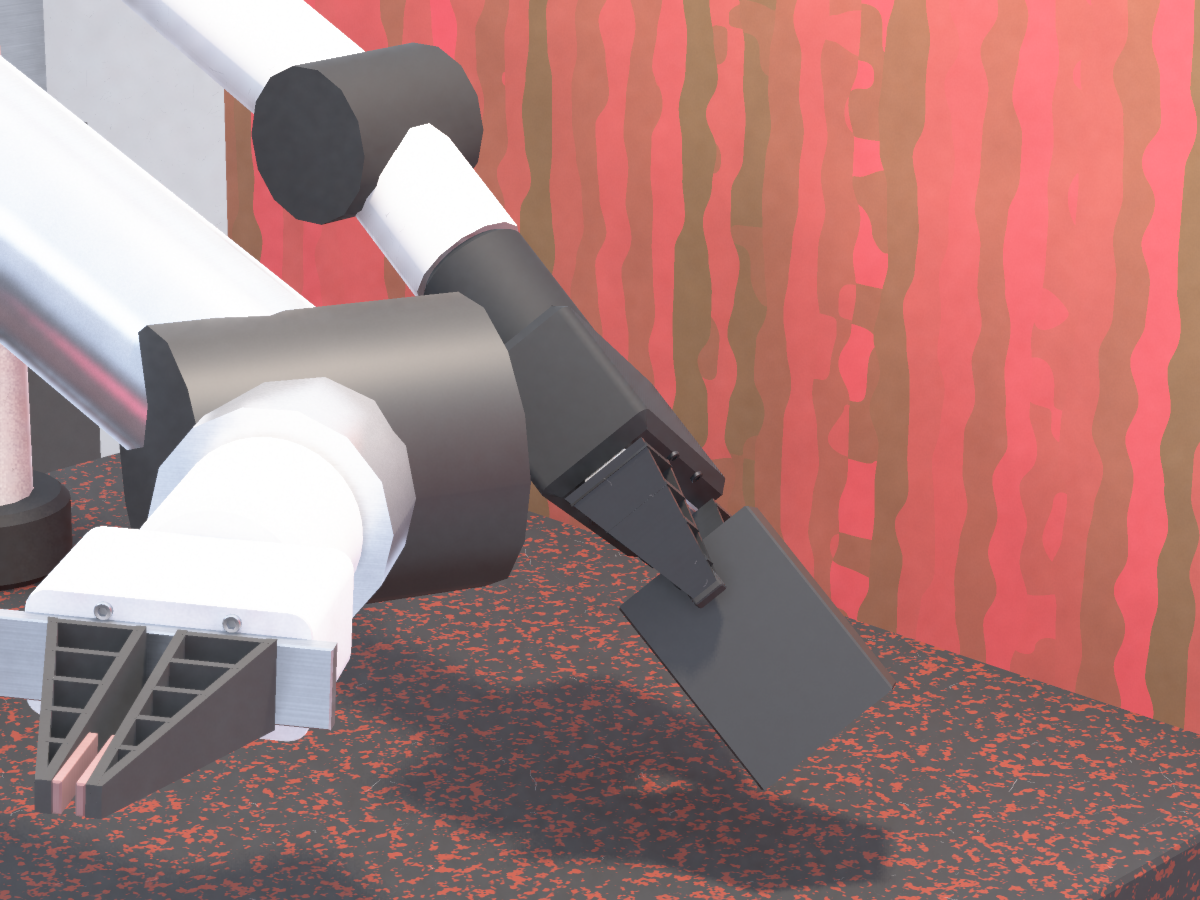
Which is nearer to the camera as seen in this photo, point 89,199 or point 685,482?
point 89,199

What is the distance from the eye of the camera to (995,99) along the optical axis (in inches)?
47.60

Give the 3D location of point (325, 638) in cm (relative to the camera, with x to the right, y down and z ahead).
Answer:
(-7.2, 5.0, 79.8)

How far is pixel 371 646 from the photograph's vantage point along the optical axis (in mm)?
1285

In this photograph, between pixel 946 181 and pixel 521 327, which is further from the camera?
pixel 946 181

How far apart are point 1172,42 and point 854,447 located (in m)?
0.242

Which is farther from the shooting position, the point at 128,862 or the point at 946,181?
the point at 946,181

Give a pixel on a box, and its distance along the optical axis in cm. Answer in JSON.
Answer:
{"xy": [761, 650], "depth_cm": 105.8}

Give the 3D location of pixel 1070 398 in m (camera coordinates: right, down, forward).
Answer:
(0.188, -0.021, 1.216)

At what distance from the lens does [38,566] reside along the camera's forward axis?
1.345 m

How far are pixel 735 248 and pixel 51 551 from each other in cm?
33.2

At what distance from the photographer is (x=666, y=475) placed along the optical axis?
106.6 centimetres

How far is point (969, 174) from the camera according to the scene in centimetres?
122.6

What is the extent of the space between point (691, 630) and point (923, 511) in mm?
247

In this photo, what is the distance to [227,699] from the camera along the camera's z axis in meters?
0.755

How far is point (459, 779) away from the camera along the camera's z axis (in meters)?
1.159

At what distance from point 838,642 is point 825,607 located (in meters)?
0.013

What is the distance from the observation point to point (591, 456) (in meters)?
1.050
